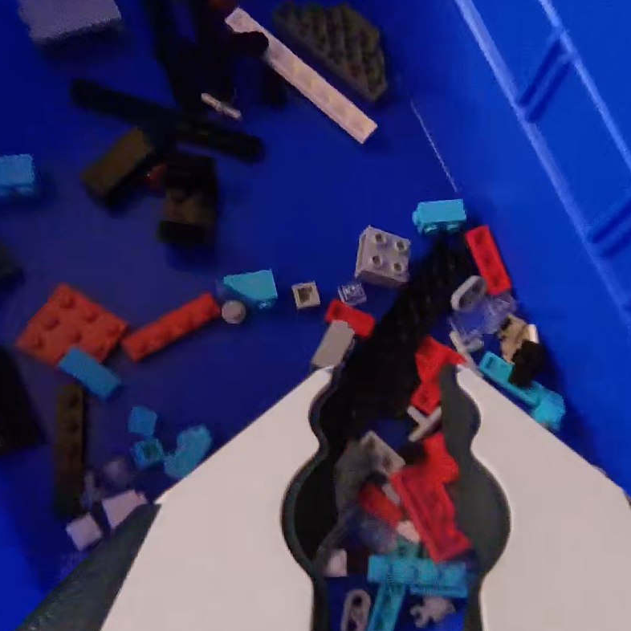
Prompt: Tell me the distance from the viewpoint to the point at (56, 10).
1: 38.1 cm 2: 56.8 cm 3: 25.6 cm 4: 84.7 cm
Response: 3

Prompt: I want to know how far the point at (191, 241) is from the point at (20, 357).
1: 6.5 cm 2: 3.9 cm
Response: 1

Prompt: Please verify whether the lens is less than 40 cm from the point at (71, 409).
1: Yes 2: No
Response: 1

